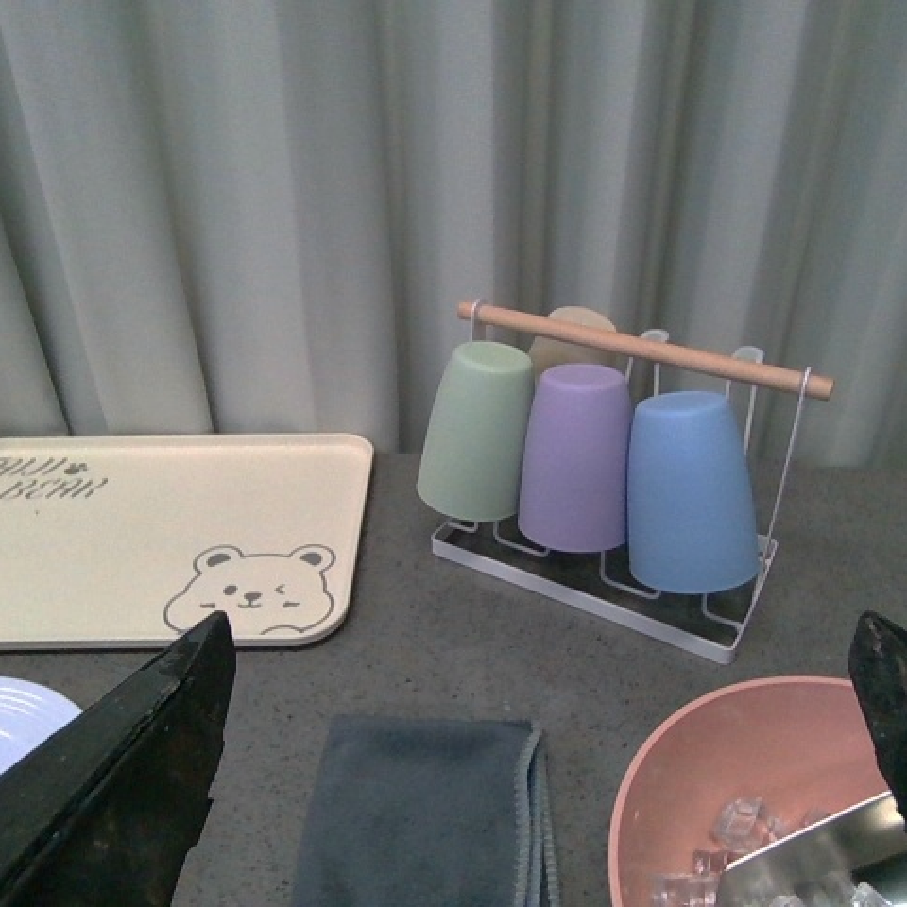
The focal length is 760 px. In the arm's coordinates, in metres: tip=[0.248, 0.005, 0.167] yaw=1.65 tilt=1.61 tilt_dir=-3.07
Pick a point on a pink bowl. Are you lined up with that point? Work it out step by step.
Pink bowl: at (768, 794)
Where the gripper would land if lowered vertically: below the picture
Gap right in the picture ~ 0.128 m
Gap up in the picture ~ 0.156 m
Picture right, in the arm's axes = (cos(yaw), sin(yaw)) = (cos(1.65), sin(1.65)) = (-0.079, 0.997)
Picture up, in the arm's axes = (-sin(yaw), cos(yaw)) = (-0.997, -0.079)
Move = gap right * picture right + gap up * picture up = 0.128 * (-0.079, 0.997) + 0.156 * (-0.997, -0.079) = (-0.166, 0.115) m
Goal = tip + move = (0.248, 0.005) + (-0.166, 0.115) = (0.082, 0.120) m
Distance to move = sqrt((-0.166)**2 + 0.115**2) = 0.202 m
Lined up (within 0.02 m)? 0.202 >= 0.02, so no
